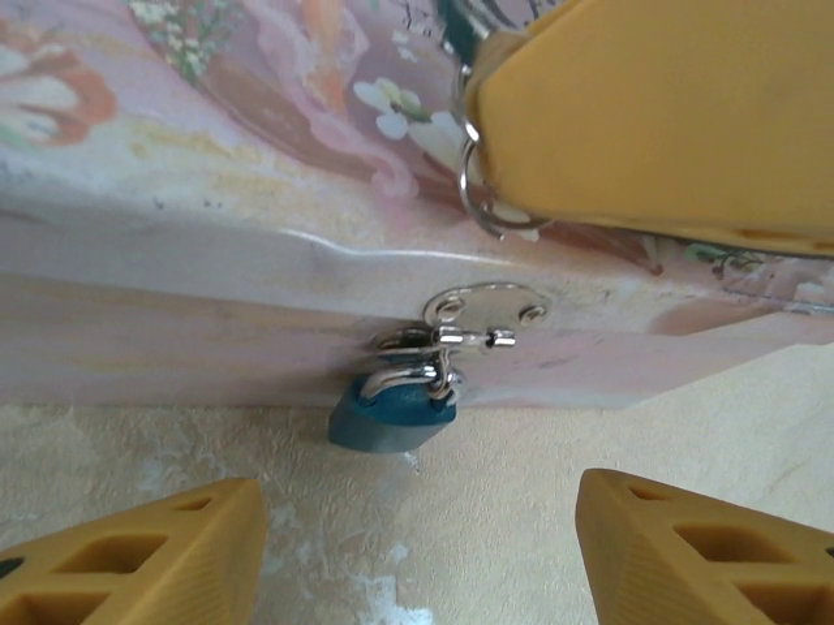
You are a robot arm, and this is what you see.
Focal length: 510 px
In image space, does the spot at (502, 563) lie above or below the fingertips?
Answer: below
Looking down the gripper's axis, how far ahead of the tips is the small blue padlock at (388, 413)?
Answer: 1.9 cm
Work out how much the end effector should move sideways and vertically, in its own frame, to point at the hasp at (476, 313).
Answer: right 1.0 cm, up 3.3 cm
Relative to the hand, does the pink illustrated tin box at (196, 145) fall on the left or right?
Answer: left
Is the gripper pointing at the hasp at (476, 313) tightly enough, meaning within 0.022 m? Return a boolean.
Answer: false
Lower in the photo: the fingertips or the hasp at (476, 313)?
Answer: the fingertips
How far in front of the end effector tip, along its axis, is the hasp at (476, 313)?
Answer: 0.9 cm
